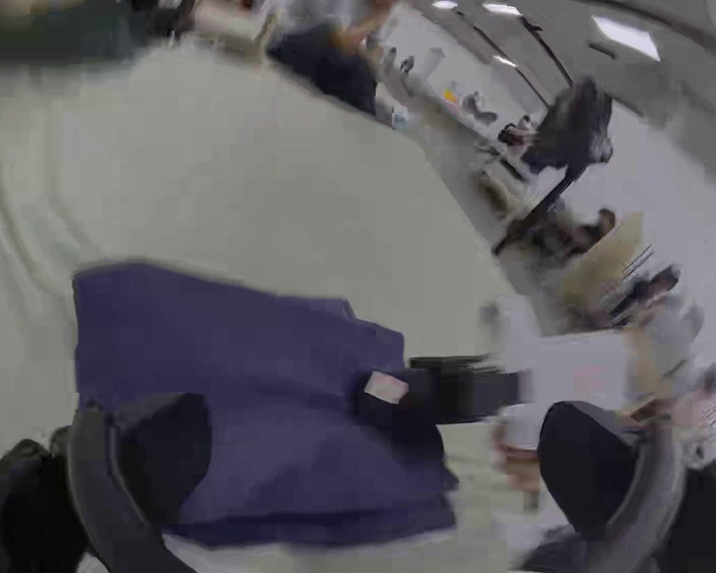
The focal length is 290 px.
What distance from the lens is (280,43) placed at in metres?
0.88

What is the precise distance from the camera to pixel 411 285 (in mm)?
476

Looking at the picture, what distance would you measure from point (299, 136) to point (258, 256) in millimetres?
351

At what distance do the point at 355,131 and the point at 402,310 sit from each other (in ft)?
1.92

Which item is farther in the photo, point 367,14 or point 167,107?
point 367,14

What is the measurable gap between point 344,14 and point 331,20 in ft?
0.19

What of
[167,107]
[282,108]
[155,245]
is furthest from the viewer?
[282,108]

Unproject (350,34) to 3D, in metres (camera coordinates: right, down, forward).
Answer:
(-0.043, -0.918, 0.805)

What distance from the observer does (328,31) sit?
82.2 centimetres

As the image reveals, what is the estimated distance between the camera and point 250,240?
1.041ft

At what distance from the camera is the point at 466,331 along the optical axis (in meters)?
0.51

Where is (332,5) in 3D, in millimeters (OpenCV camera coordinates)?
(-115, -1023, 732)

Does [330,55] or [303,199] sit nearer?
[303,199]

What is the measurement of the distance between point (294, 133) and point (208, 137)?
213 mm

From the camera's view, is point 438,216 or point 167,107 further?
point 438,216

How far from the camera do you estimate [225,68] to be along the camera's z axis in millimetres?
540

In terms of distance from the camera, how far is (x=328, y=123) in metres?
0.68

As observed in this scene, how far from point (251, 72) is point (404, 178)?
528 millimetres

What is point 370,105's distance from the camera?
3.316 ft

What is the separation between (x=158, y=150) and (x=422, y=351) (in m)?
0.45

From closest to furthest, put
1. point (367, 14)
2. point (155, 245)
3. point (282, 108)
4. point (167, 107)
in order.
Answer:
point (155, 245) < point (167, 107) < point (282, 108) < point (367, 14)

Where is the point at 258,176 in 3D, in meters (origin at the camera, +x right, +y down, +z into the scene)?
(-0.146, -0.157, 0.388)

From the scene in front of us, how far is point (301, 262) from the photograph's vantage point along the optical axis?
349 mm
